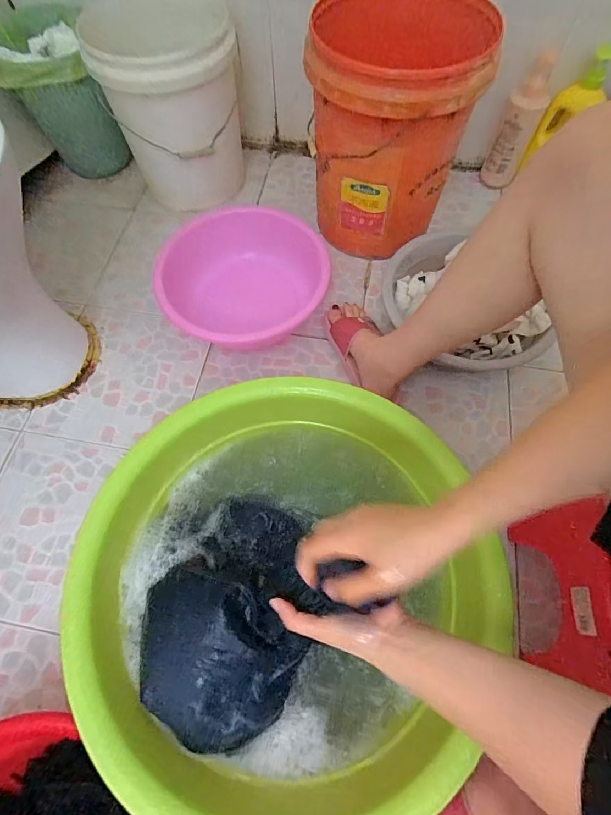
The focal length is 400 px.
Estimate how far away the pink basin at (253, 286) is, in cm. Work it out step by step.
Opposite edges: (153, 274), (331, 274)
True span ≈ 36.6 cm
Apparent span = 331 - 153 = 178 px
Depth = focal length · true span / apparent span = 400 · 36.6 / 178 = 82.2 cm
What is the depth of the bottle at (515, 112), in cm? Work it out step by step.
Opposite edges: (553, 50), (486, 187)
True span ≈ 34.7 cm
Apparent span = √((553 - 486)² + (187 - 50)²) = 153 px
Depth = focal length · true span / apparent span = 400 · 34.7 / 153 = 90.7 cm
